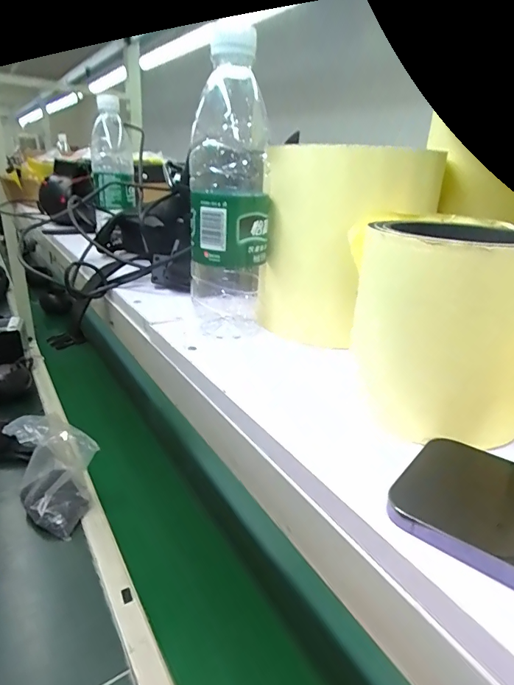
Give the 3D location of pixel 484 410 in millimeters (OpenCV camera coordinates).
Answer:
(120, 36, 222)

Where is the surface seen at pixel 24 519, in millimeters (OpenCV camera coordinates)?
(-436, 332, 790)

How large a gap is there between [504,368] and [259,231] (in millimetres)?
201

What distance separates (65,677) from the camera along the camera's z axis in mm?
554

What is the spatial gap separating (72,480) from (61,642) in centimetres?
27.3

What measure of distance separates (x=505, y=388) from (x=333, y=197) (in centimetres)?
17.9

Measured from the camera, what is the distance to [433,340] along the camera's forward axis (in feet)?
0.701

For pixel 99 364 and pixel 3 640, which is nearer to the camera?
pixel 3 640

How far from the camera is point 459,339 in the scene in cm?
20.7

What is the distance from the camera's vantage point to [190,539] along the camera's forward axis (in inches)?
38.96

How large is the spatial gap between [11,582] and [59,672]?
17.7 cm

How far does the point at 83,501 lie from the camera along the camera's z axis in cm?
80.7

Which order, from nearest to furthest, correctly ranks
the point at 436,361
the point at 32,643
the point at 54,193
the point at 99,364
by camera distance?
the point at 436,361 → the point at 32,643 → the point at 54,193 → the point at 99,364

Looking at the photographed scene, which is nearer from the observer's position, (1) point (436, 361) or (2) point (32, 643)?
(1) point (436, 361)

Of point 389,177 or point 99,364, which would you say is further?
point 99,364

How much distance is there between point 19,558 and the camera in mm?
705

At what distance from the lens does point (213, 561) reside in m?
1.002

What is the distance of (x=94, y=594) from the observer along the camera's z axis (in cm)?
65.7

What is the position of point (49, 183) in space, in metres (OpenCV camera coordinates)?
(-0.420, -0.321, 0.853)

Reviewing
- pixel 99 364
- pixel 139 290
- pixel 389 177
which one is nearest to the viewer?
pixel 389 177

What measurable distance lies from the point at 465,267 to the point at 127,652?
0.671m

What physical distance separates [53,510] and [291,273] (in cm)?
68.5

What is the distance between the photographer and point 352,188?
1.010ft
